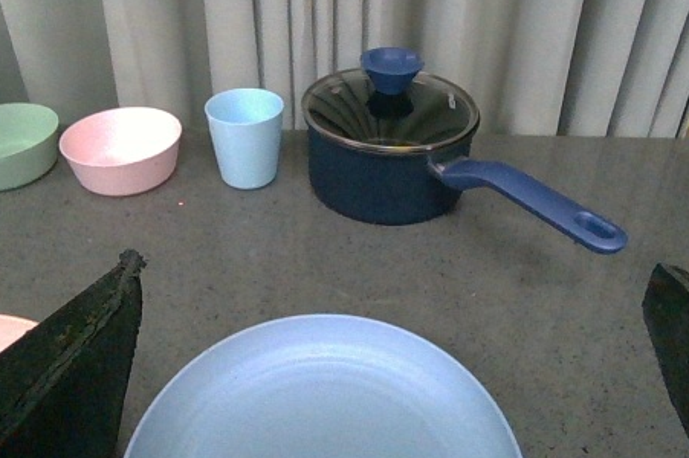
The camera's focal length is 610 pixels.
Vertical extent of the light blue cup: 84 mm
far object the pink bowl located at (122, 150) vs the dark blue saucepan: the pink bowl
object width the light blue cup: 66 mm
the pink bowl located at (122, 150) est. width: 114 mm
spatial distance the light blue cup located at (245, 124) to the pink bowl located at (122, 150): 175 mm
